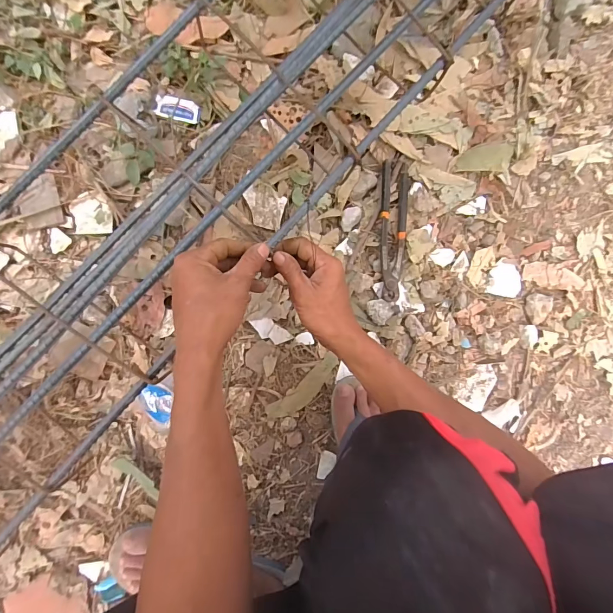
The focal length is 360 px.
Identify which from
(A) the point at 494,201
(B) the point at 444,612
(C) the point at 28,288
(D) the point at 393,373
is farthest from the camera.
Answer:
(A) the point at 494,201

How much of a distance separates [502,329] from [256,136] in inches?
19.54

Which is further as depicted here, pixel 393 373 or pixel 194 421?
pixel 393 373

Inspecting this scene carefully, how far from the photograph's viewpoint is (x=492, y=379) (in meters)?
0.578

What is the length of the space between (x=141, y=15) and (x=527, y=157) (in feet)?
2.023

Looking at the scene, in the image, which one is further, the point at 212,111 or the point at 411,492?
the point at 212,111

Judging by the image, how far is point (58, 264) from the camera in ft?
1.743

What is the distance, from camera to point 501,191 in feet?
1.889

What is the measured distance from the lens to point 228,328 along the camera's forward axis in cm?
33.5

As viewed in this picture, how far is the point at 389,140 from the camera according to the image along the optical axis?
547 mm

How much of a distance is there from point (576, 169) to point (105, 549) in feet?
3.064

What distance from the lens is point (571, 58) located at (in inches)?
21.96

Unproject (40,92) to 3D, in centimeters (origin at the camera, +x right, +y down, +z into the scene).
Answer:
(-37.6, -30.3, 52.6)

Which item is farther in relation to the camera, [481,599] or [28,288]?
[28,288]

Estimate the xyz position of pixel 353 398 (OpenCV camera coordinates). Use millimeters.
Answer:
(72, 138, 537)

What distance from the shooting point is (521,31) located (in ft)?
1.793

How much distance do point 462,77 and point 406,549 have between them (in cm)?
63.6

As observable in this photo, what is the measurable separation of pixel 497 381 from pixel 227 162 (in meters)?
0.549

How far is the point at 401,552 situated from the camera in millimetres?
156

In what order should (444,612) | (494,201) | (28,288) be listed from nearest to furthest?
1. (444,612)
2. (28,288)
3. (494,201)

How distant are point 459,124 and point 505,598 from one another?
593 mm

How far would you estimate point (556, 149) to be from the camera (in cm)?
56.7

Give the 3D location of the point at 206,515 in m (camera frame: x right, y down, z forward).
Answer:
(-0.079, 0.166, 0.288)
